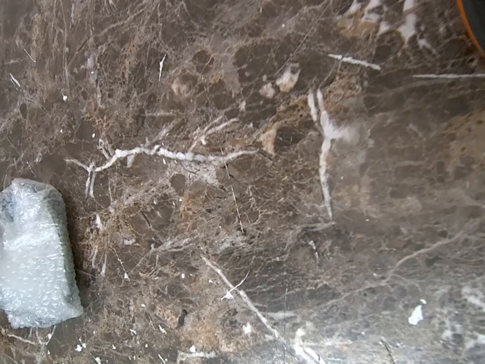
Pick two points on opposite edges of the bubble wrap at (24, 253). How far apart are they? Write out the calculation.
Actual size ≈ 15.0 cm
Opposite edges: (12, 181), (38, 327)
Apparent size = sqrt((38 - 12)^2 + (327 - 181)^2) = 148 px
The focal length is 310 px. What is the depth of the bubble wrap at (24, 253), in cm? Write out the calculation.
Depth = focal length * actual size / apparent size = 310 * 15.0 / 148 = 31.4 cm
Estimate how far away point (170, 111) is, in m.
0.238
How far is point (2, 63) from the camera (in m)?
0.363
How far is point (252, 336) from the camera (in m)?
0.224
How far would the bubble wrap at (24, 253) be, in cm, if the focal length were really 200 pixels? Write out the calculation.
Depth = focal length * actual size / apparent size = 200 * 15.0 / 148 = 20.3 cm
